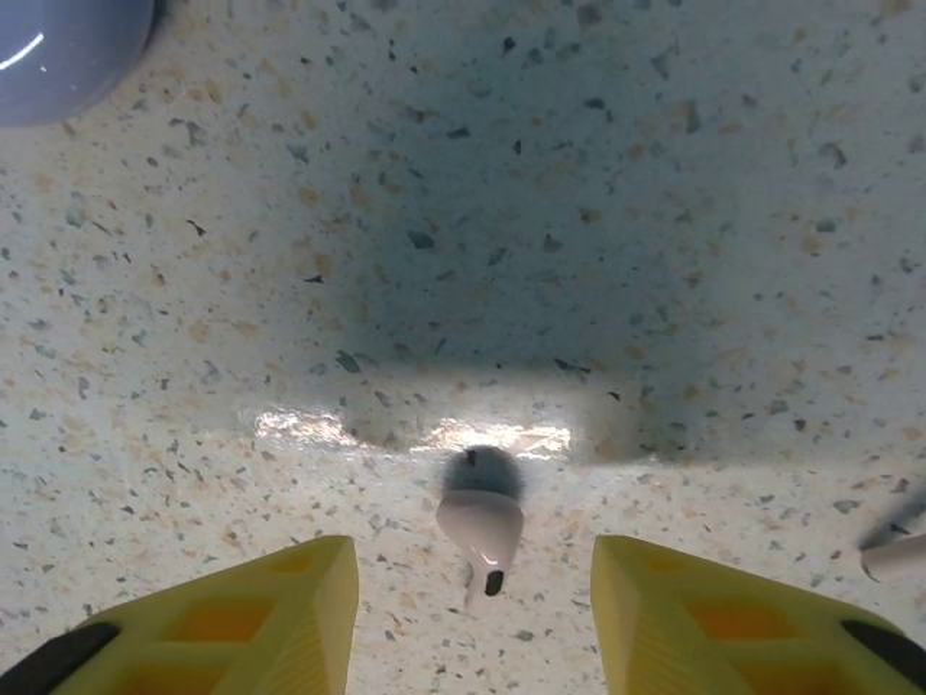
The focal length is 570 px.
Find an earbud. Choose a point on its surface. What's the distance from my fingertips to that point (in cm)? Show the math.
Where the fingertips would meet: pixel (473, 563), depth ≈ 9.3 cm
Earbud: pixel (483, 521), depth ≈ 10.3 cm
Ahead = object depth - fingertip depth = 10.3 - 9.3 = 1.0 cm
Right of the fingertips ≈ 0.2 cm
Down from the fingertips ≈ -0.4 cm
Total distance = √(ahead² + right² + down²) = √(1.0² + 0.2² + (-0.4)²) = 1.1 cm
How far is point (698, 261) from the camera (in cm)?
9.1
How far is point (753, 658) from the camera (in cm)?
5.7
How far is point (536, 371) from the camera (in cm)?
10.1
